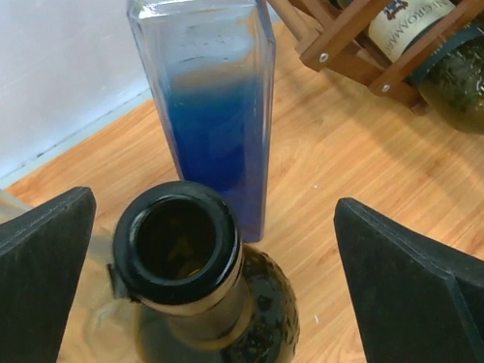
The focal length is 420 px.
In OpenGL-style texture coordinates with v = 0 at the bottom of the image, which has the smaller v, the wine bottle near (x=471, y=80) or the label near (x=420, y=6)? the wine bottle
If the label near (x=420, y=6) were slid sideways to the farther side edge of the photo, which edge would it reach, right or left? left
Would you disagree or agree with calling it a mistake to say the label near (x=420, y=6) is left of the gripper from the camera's view? agree
